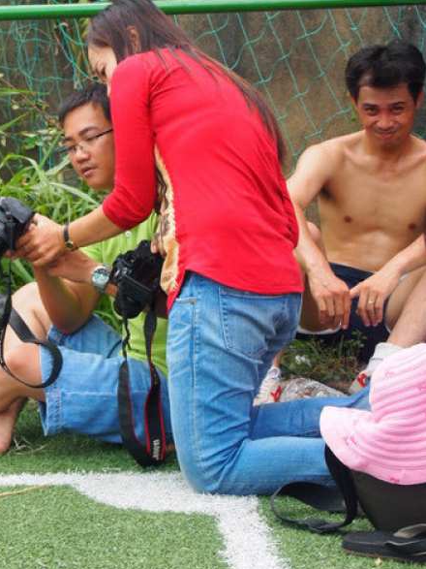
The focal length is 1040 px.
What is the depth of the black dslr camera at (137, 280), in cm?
298.4
